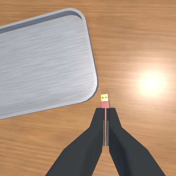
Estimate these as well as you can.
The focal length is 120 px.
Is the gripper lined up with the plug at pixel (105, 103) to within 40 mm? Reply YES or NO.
YES

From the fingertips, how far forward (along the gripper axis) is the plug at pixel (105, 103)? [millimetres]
95

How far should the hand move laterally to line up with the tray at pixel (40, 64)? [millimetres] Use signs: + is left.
+121

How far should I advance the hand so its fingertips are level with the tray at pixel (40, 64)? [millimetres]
139

